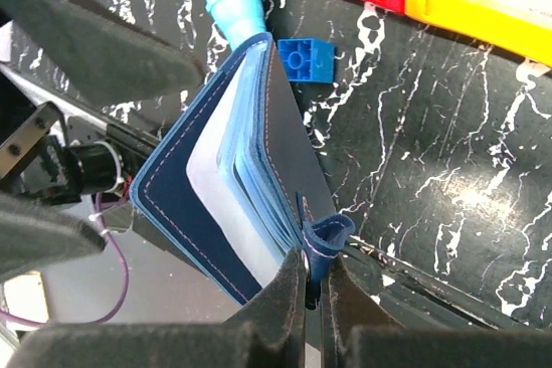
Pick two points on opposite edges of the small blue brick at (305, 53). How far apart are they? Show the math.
True size ≈ 3.4 cm
Edges: (305, 38), (305, 82)
Apparent size = 82 − 38 = 44 px
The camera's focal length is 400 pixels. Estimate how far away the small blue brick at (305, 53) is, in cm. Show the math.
Depth = focal length × true size / apparent size = 400 × 3.4 / 44 = 30.9 cm
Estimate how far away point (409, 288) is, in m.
0.360
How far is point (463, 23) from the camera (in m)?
0.256
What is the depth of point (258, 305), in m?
0.090
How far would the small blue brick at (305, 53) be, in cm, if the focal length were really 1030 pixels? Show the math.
Depth = focal length × true size / apparent size = 1030 × 3.4 / 44 = 79.6 cm
